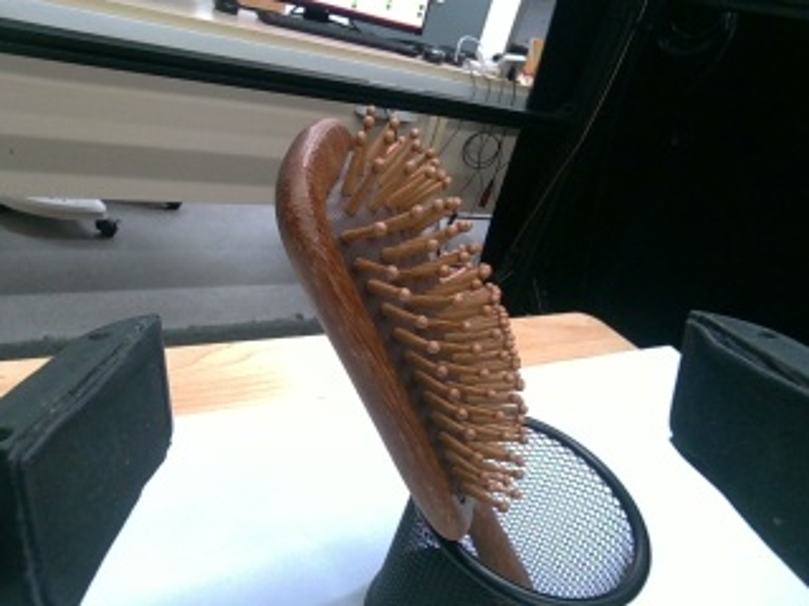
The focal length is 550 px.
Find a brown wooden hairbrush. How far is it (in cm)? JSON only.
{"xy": [410, 314], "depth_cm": 13.2}
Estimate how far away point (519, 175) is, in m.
1.409
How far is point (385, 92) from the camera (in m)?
1.071
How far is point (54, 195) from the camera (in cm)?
122.0
